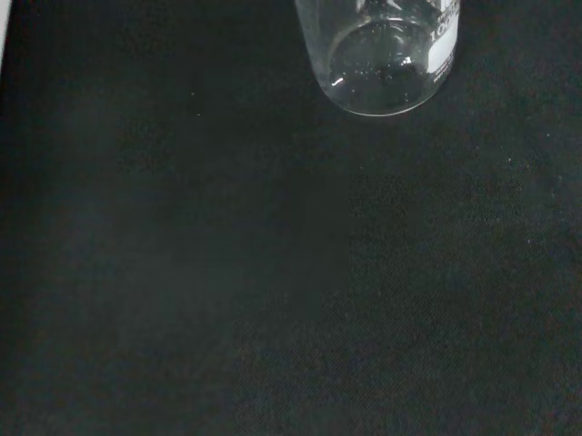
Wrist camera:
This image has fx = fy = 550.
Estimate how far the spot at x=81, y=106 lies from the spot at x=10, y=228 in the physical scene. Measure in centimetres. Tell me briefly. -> Just about 5.5 cm.
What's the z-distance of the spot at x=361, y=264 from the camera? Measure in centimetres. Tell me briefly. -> Its depth is about 17.5 cm.
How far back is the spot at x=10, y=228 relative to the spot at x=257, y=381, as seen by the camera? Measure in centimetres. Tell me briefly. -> About 4.0 cm.
